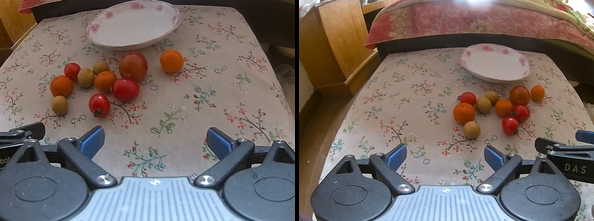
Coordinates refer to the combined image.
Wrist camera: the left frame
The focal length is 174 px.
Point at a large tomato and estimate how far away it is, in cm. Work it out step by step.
Location: (133, 66)
Endpoints: (119, 62), (147, 70)
Span in the image = sqrt((147 - 119)^2 + (70 - 62)^2) = 29 px
True span ≈ 4.0 cm
Distance from the camera = focal length * true span / span in the image = 174 * 4.0 / 29 = 24.0 cm
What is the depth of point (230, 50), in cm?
27.0
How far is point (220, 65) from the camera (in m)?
0.251
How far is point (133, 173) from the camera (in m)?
0.164
